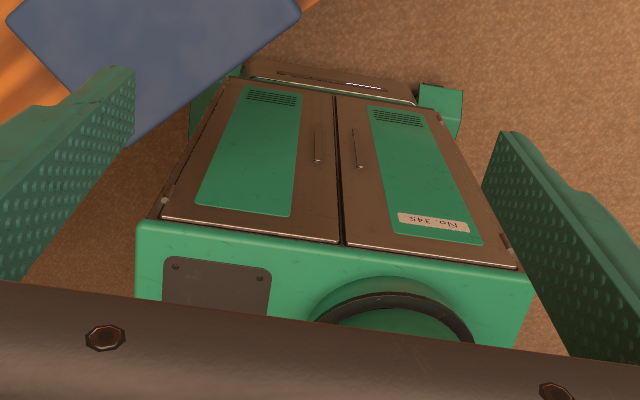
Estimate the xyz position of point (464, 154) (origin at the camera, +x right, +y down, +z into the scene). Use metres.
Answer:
(0.339, -0.107, 1.346)

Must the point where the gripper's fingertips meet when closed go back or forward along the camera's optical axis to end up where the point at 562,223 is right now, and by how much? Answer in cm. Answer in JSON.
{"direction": "back", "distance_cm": 5.6}

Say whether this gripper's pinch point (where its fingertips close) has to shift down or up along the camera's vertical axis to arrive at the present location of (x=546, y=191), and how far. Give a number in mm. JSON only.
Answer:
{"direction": "down", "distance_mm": 22}

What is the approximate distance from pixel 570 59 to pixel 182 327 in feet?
4.364

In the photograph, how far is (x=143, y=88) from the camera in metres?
0.484

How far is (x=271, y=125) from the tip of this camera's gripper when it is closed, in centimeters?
62.6

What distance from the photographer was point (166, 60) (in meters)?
0.473

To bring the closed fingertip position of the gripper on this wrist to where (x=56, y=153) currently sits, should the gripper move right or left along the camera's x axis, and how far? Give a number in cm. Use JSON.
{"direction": "left", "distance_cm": 6.2}

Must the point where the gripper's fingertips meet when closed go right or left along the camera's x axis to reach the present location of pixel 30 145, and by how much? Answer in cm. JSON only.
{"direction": "left", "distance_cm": 6.6}

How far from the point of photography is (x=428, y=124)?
3.119 ft

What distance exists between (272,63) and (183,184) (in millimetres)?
583

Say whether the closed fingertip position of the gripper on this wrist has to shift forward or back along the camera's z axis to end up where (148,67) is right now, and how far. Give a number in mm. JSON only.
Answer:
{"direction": "forward", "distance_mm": 269}

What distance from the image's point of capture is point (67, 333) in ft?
0.231

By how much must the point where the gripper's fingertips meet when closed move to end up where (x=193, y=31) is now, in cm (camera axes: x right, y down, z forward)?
(-10.1, -11.1, 25.5)

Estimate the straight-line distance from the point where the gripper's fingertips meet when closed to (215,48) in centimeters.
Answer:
29.1

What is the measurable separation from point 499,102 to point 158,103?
971 millimetres

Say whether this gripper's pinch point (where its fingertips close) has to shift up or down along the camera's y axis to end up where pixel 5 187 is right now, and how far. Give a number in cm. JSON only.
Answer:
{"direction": "down", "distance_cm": 2.2}

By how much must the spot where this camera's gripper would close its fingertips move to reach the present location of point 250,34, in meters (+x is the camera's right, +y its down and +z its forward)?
(-0.055, -0.109, 0.256)

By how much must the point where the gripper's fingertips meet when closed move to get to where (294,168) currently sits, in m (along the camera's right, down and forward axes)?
(-0.030, -0.014, 0.500)

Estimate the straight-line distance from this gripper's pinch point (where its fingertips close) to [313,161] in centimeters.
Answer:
53.2
